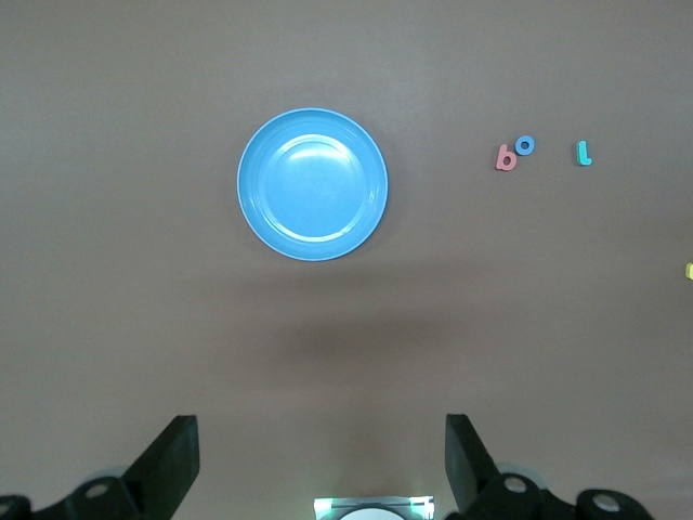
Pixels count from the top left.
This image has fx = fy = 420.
TCP vertical move in camera frame for the blue plate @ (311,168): up
remaining TCP advance to the blue plate: 0.413 m
the blue plate lateral displacement from the fingertips: 0.042 m to the left
